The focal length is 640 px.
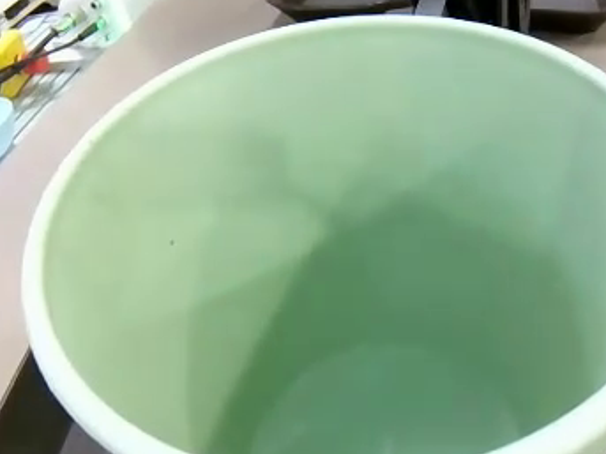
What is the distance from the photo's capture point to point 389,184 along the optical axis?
0.430 feet

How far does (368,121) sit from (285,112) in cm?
1.6

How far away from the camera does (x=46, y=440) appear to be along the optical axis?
0.771ft

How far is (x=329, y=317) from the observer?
15.0cm

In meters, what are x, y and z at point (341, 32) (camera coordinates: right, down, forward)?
(0.007, -0.037, 0.117)

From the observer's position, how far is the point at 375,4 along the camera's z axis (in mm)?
485

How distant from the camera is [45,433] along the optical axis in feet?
0.775

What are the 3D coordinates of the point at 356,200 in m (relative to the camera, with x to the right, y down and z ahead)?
(0.011, -0.006, 0.134)

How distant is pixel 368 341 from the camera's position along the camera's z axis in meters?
0.155

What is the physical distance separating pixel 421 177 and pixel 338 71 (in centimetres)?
2.7

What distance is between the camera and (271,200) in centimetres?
13.0

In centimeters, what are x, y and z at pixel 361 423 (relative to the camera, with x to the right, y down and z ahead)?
(1.4, 4.8, 15.2)

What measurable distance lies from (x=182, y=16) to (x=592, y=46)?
1.175 ft

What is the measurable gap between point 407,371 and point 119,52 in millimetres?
462

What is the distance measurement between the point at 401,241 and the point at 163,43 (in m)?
0.447

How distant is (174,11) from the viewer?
0.583 m

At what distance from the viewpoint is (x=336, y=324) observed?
151 millimetres
